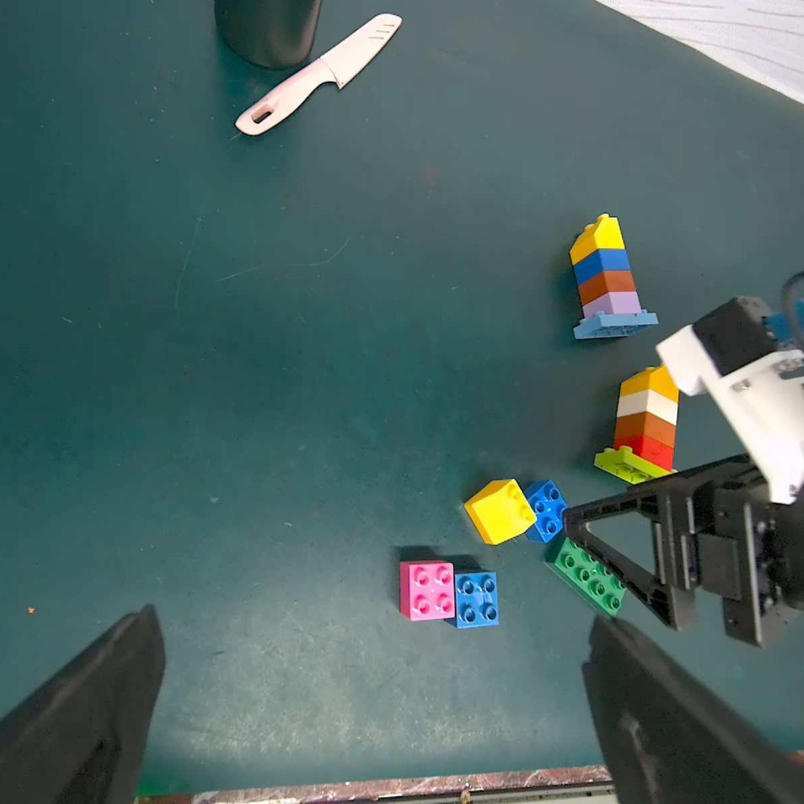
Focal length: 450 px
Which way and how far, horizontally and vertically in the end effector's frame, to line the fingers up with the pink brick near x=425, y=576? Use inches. The in-plane displacement from the gripper axis to the pink brick near x=425, y=576 amounts to 1.3 in to the right and 5.8 in down.
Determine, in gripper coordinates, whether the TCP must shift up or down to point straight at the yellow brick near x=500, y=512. Go down.
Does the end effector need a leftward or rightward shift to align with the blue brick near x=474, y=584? Confirmed: right.
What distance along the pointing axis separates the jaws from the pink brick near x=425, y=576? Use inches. It's 5.9 in.
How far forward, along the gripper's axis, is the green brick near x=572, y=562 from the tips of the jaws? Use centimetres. Close to 17.8 cm.
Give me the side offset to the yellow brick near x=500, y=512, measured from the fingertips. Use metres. Just about 0.086 m to the right.
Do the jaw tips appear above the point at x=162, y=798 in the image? Yes.
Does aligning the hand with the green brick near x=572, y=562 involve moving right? Yes.
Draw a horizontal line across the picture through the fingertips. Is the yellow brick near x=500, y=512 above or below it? In the picture, the yellow brick near x=500, y=512 is above the fingertips.
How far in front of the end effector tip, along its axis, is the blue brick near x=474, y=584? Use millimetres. Still 155 mm.
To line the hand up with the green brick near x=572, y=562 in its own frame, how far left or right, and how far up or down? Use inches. Move 5.6 in to the right and 6.5 in down.
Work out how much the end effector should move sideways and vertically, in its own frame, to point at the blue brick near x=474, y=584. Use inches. Aligning the claw with the blue brick near x=474, y=584 in the gripper frame takes 2.6 in to the right and 6.3 in down.
